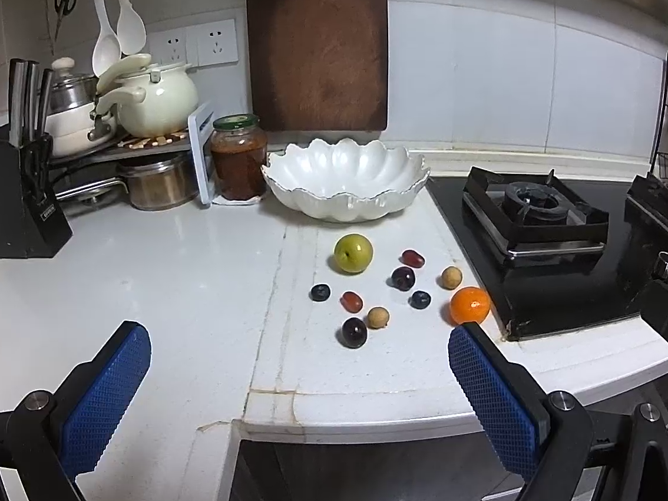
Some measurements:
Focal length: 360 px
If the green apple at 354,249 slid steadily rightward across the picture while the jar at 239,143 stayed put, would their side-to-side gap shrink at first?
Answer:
no
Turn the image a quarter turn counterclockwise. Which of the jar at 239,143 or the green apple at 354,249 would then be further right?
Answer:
the green apple
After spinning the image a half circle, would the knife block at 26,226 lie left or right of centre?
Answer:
right
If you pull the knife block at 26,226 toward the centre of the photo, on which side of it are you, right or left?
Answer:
right
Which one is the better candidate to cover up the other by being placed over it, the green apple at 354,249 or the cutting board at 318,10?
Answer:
the cutting board
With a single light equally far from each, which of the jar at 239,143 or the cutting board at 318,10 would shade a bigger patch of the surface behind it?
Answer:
the cutting board
